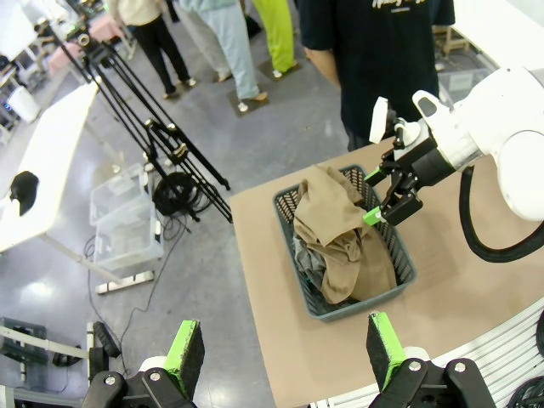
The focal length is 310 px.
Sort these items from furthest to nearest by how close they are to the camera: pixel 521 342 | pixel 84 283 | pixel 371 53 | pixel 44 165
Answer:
pixel 84 283 → pixel 44 165 → pixel 371 53 → pixel 521 342

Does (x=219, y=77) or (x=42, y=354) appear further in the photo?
(x=219, y=77)

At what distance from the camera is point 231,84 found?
7.737 ft

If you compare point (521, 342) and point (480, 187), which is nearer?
point (521, 342)

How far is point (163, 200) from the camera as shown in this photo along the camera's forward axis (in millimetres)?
1811

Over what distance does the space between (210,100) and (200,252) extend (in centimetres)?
124.7

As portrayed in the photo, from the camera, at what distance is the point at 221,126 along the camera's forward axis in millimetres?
2153

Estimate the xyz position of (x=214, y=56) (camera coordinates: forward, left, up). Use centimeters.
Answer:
(213.5, 42.0, 115.6)

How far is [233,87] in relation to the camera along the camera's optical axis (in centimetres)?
232.8

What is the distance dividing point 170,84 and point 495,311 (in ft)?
8.833

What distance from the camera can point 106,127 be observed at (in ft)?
8.920

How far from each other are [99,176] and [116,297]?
1130 mm

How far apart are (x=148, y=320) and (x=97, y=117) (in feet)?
7.611

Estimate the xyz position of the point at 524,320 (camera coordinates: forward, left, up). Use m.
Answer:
(0.520, -0.610, -0.269)

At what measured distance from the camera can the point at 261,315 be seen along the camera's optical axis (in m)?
0.682

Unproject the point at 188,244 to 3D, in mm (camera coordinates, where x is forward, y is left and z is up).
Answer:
(1807, 490, -215)

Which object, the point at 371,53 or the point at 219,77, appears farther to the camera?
the point at 219,77

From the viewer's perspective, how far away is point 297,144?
6.244ft

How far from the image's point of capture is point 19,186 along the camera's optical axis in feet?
3.889

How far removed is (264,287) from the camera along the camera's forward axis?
712 millimetres

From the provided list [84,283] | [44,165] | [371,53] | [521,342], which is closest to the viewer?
[521,342]

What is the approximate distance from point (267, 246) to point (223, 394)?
3.469 feet

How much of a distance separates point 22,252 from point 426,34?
10.803ft
